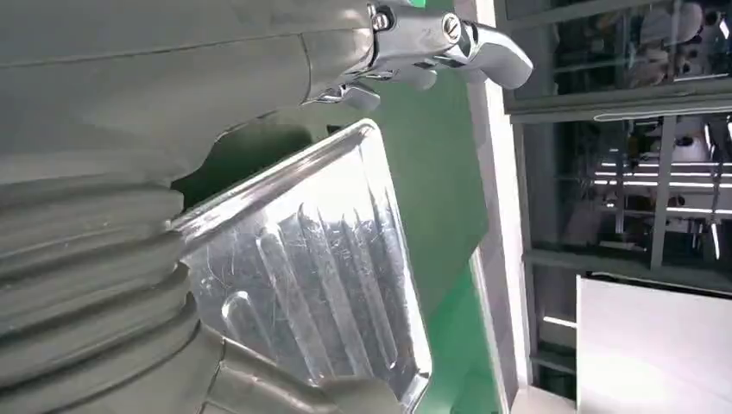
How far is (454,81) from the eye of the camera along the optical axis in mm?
621

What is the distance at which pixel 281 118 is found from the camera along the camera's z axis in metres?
0.348

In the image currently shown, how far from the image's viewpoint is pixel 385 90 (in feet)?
1.513

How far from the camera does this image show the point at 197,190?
11.01 inches

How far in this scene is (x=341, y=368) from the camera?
33.3cm
